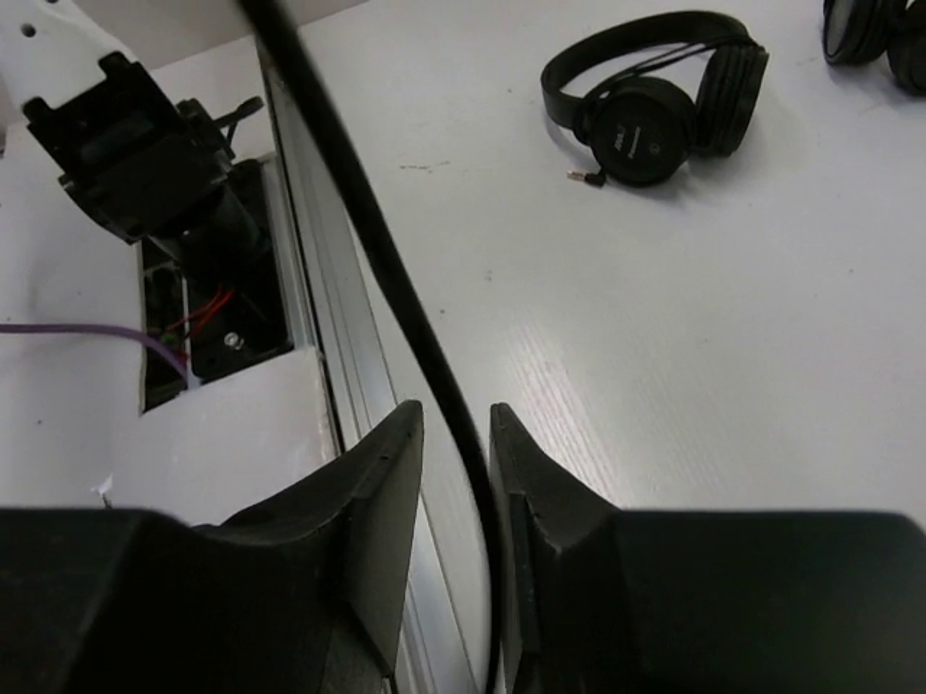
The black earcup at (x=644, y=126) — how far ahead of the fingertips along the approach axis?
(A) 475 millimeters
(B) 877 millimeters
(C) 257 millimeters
C
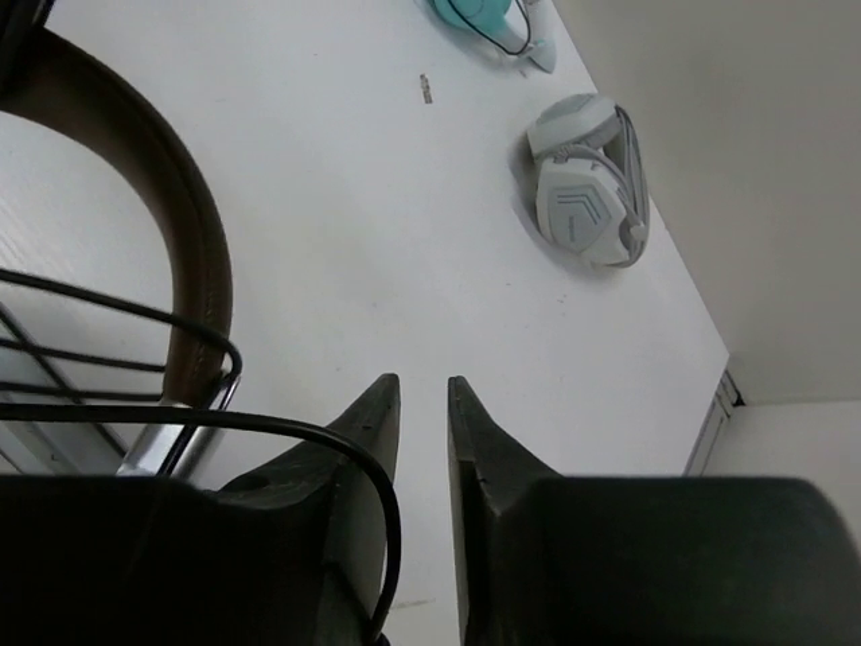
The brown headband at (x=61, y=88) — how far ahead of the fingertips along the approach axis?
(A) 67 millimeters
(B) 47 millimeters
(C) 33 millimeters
B
